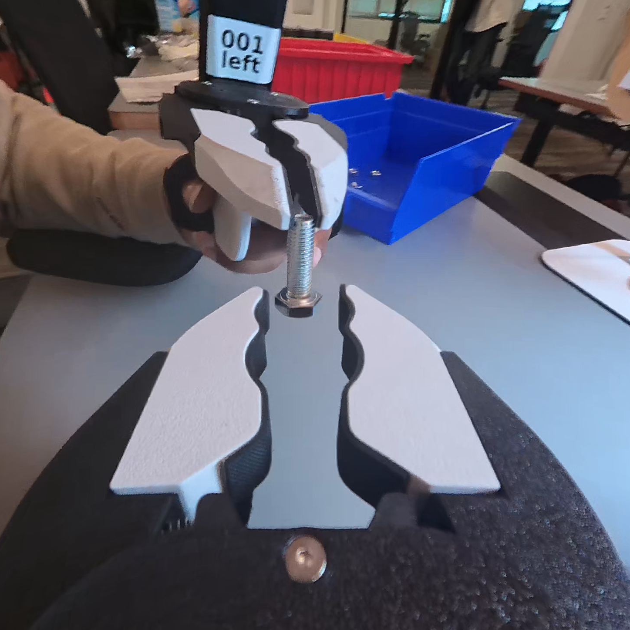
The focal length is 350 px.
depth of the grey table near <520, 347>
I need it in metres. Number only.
0.302
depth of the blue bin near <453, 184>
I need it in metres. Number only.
0.450
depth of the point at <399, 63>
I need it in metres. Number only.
0.790
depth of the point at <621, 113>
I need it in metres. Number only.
0.346
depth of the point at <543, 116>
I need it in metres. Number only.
1.912
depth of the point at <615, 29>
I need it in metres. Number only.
4.000
